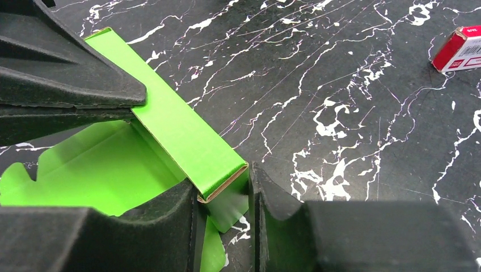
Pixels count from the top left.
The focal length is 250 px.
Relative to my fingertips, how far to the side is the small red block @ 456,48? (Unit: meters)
Right by 0.198 m
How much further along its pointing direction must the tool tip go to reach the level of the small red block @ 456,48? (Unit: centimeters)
11.3 cm
